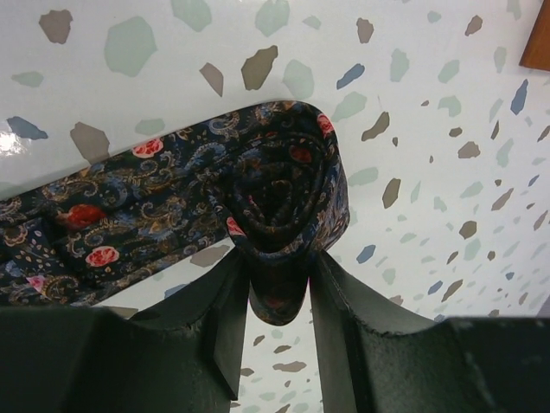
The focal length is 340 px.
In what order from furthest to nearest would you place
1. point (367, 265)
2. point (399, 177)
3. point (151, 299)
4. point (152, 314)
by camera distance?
point (367, 265) > point (399, 177) > point (151, 299) > point (152, 314)

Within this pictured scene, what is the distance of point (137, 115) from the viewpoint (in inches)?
5.31

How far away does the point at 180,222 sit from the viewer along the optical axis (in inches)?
6.16

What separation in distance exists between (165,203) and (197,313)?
8.6 cm

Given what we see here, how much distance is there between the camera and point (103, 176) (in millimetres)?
137

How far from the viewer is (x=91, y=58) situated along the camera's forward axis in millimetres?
121

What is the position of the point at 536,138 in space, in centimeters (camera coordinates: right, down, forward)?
(18.7, -4.9, 23.8)

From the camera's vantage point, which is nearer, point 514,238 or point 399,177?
point 399,177

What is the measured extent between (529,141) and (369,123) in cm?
14.4

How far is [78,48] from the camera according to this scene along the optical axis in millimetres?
118

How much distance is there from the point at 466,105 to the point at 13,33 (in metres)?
0.215

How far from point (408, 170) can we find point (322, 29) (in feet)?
0.330

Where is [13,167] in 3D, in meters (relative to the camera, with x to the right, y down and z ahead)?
(-0.097, -0.014, 0.127)

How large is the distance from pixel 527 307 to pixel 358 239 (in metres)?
0.313

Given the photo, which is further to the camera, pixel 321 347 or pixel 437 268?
pixel 437 268

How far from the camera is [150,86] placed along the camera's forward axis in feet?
0.432

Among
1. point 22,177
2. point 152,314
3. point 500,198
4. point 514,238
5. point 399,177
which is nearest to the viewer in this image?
point 152,314

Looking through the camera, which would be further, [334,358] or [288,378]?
[288,378]

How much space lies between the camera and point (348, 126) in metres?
0.174

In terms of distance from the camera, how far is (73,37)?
11.6 centimetres

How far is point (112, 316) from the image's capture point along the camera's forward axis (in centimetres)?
3.9

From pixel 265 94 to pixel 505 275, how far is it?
31.1 centimetres

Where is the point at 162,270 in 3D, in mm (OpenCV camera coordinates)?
(-55, 31, 166)
